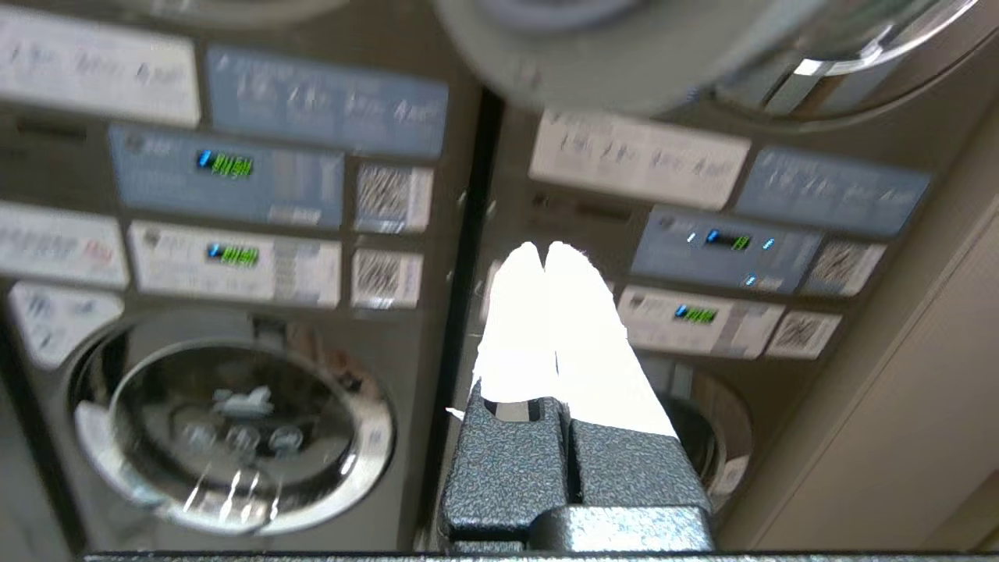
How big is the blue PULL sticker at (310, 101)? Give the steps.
Real size: about 28.4 cm
Endpoints: (209, 86), (445, 123)
Apparent size = sqrt((445 - 209)^2 + (123 - 86)^2) = 239 px
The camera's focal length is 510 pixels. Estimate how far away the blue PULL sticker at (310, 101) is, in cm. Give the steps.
Distance = focal length * real size / apparent size = 510 * 28.4 / 239 = 60.6 cm
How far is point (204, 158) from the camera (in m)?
0.643
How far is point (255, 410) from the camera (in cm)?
88.9
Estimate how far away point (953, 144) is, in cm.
71.7
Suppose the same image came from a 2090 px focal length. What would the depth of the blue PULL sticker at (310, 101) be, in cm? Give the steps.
Distance = focal length * real size / apparent size = 2090 * 28.4 / 239 = 248.4 cm
